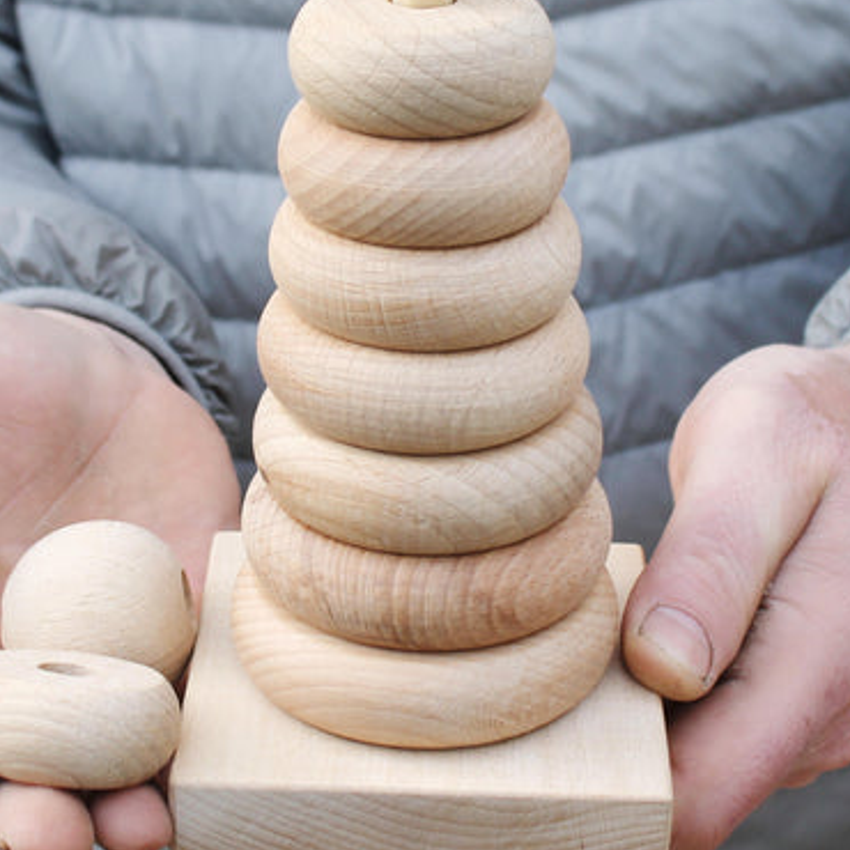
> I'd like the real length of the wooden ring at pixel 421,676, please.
approx. 7.7 centimeters
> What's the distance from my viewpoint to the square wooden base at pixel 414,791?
approx. 42.9 centimeters
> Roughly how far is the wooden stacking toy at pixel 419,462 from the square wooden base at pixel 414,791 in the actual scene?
approx. 6.9 centimeters
